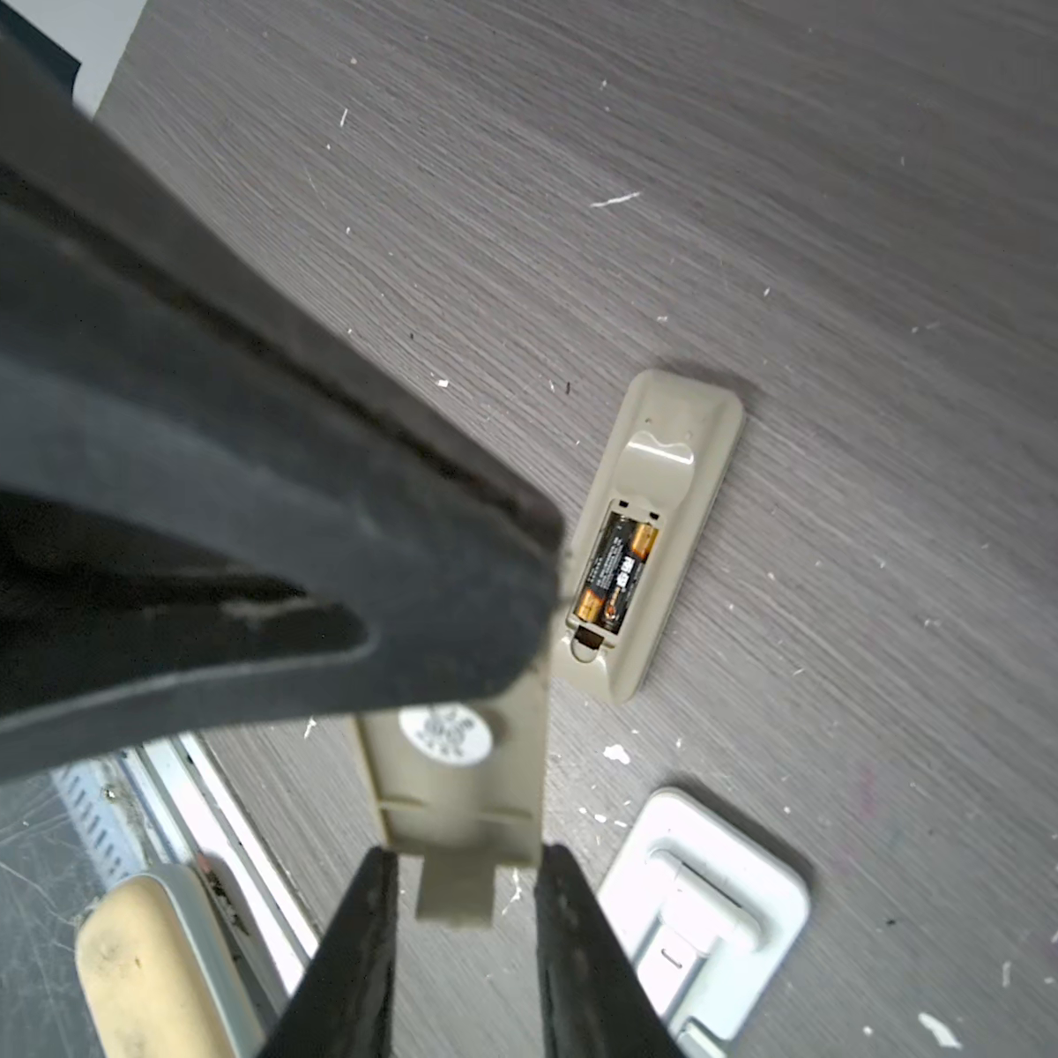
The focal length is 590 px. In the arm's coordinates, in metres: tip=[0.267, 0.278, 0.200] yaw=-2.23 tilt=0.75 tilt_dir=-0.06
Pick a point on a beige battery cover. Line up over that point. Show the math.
Beige battery cover: pixel (458, 796)
Spot straight below the gripper: (464, 873)
Error right in the image ≈ 0.006 m
Error up in the image ≈ 0.015 m
Image right, in the arm's axes = (cos(yaw), sin(yaw)) = (cos(-2.23), sin(-2.23)) = (-0.612, -0.790)
Image up, in the arm's axes = (-sin(yaw), cos(yaw)) = (0.790, -0.612)
Move = error right × image right + error up × image up = 0.006 × (-0.612, -0.790) + 0.015 × (0.790, -0.612) = (0.008, -0.014) m
Target = tip + move = (0.267, 0.278) + (0.008, -0.014) = (0.275, 0.264) m
Distance to move = √(0.008² + (-0.014)²) = 0.016 m
Lined up to begin with (within 0.02 m)? 0.016 < 0.02, so yes
